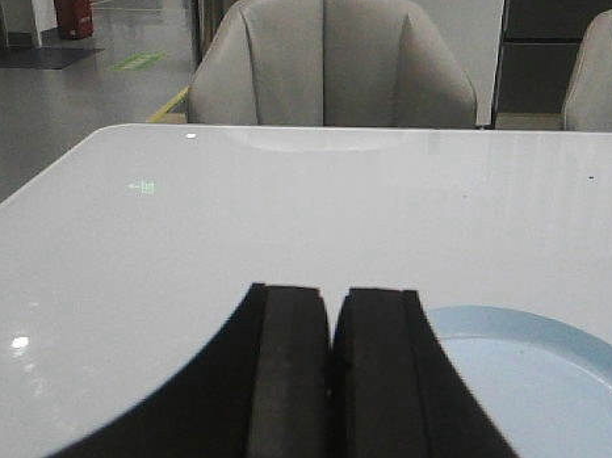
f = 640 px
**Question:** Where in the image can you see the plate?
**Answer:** (571, 416)

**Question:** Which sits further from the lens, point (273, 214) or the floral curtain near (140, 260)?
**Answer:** Not in view.

